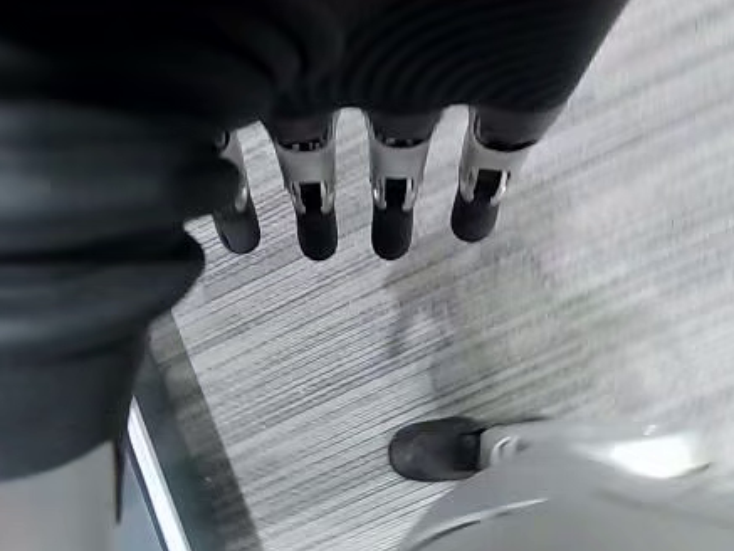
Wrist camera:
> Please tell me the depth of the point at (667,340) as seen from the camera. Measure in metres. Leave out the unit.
0.568
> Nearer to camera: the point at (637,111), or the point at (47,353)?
point at (47,353)
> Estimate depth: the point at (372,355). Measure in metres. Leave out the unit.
0.565
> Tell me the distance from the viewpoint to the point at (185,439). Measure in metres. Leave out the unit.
0.510
